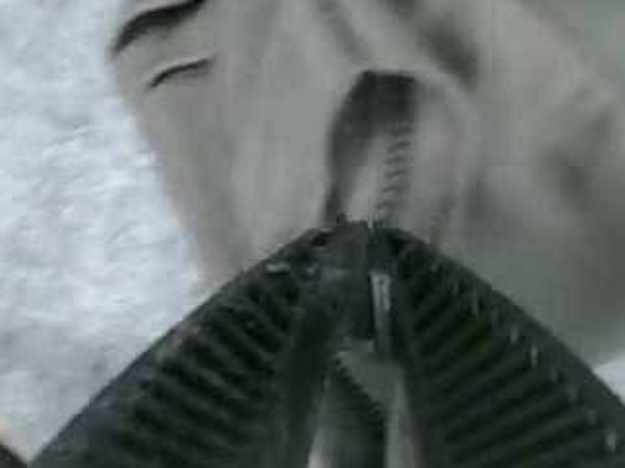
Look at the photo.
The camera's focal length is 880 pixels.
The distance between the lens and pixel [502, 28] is 6.0 in.
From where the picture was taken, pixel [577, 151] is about 6.4 in away.
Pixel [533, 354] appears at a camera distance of 4.0 in.
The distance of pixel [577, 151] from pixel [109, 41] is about 3.5 in.
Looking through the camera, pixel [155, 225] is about 6.8 in away.
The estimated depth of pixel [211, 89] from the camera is 6.3 in.
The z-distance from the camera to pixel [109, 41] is 6.2 in.
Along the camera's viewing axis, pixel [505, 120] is 6.4 in out.
